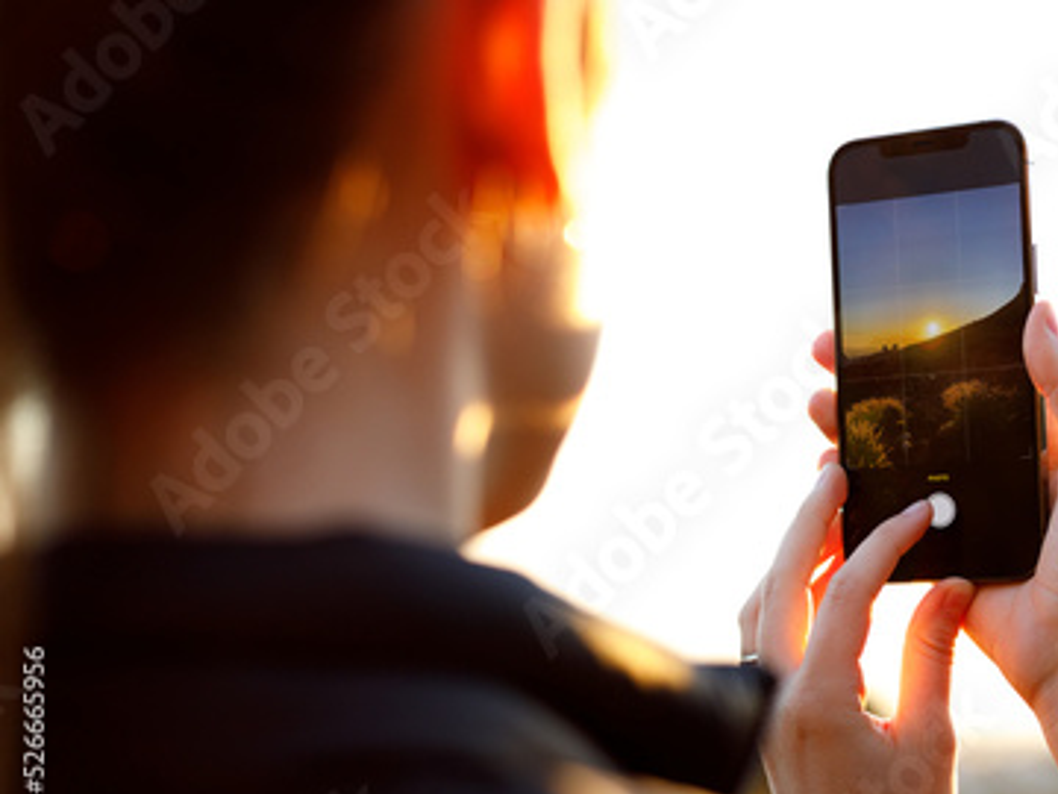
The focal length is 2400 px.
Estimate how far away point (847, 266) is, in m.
0.795
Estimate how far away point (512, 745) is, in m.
0.428
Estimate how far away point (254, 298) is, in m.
0.439
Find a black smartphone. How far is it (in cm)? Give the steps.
Location: (941, 348)
Opposite edges: (924, 136), (959, 571)
Span in the image = √((959 − 924)² + (571 − 136)²) = 436 px
Actual span ≈ 14.2 cm
Distance = focal length × actual span / span in the image = 2400 × 14.2 / 436 = 78.2 cm
